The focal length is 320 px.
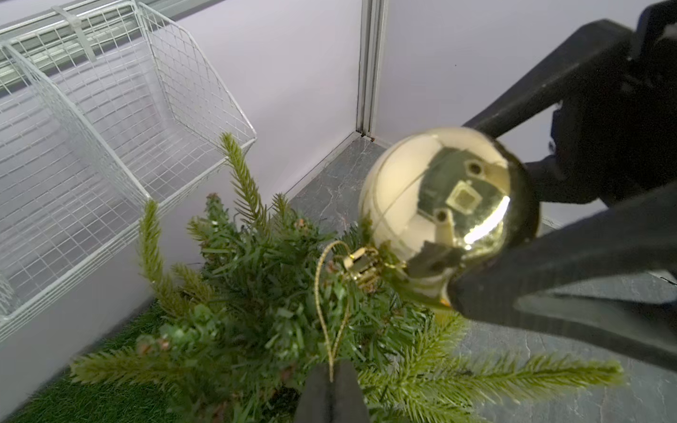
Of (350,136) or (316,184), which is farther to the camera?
(350,136)

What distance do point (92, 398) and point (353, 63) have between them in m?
0.690

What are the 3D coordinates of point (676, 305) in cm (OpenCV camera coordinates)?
(8.5, 2.2, 8.5)

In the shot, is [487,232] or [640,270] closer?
[640,270]

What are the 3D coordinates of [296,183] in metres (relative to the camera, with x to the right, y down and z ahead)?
(-0.096, -0.059, 0.711)

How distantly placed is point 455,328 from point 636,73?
0.150m

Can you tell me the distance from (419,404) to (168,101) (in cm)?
41.0

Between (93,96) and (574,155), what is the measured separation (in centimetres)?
41.0

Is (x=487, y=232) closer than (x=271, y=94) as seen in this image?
Yes

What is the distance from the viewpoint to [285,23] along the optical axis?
489 mm

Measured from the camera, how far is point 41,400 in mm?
396

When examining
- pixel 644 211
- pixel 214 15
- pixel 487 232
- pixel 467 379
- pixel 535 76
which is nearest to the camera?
pixel 644 211

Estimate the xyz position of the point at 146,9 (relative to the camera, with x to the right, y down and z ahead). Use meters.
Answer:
(-0.187, -0.184, 0.296)

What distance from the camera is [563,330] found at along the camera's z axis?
88 millimetres

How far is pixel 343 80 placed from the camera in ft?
2.247

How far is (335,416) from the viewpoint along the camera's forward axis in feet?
0.241

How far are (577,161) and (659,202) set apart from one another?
63mm

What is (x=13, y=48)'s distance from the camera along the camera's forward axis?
9.04 inches

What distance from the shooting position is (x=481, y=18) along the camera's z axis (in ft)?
1.768

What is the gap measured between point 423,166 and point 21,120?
378 mm

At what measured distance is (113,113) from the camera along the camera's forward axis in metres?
0.345

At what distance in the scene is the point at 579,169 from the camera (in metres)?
0.123

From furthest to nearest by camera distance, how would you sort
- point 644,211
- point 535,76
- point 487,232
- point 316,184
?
point 316,184 > point 535,76 > point 487,232 > point 644,211
